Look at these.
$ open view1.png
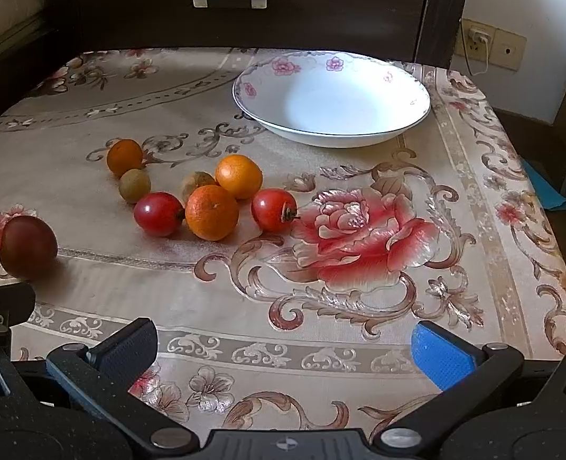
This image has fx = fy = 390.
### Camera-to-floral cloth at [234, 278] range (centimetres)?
23.5

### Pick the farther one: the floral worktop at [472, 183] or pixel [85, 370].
floral worktop at [472, 183]

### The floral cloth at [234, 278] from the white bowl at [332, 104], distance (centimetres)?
22.6

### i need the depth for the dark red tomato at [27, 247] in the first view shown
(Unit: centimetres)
20.7

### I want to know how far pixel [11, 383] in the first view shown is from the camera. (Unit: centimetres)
6.2

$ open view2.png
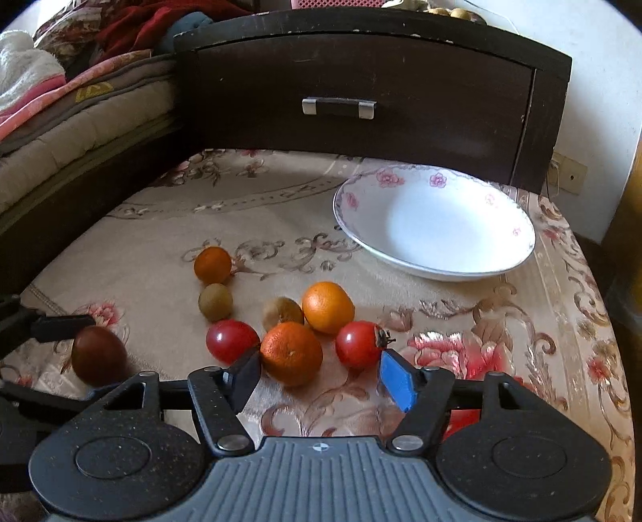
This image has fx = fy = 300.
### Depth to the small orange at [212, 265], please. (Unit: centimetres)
21.6

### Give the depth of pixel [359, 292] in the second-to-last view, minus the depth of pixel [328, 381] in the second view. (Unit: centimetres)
6.0

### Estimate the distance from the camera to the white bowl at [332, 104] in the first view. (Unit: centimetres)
37.8

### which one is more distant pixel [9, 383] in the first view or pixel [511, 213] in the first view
pixel [511, 213] in the first view

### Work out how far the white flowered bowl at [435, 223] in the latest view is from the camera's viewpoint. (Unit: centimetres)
27.2

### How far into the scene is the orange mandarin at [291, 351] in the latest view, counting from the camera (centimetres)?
15.2

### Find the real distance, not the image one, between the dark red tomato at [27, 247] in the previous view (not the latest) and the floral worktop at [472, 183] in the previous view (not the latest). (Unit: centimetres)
33.4

